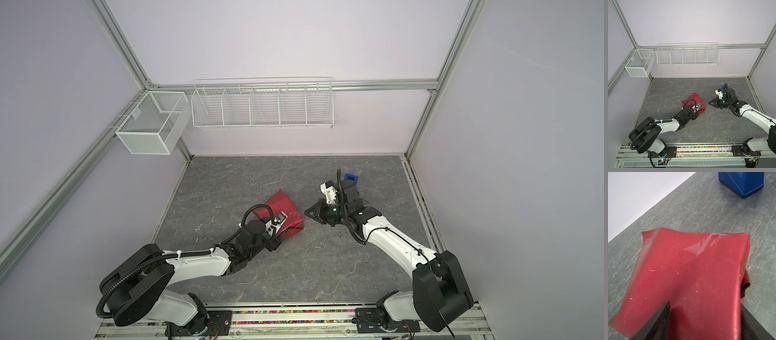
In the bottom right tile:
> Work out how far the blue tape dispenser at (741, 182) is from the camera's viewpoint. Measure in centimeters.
roughly 22.7 centimeters
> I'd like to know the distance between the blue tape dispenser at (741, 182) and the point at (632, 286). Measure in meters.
roughly 0.310 meters
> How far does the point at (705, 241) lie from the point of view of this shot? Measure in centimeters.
roughly 12.2 centimeters
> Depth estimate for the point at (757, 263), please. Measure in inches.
roughly 6.2 inches
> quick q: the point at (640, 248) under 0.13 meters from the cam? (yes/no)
no
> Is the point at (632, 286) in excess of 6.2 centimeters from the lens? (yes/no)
yes
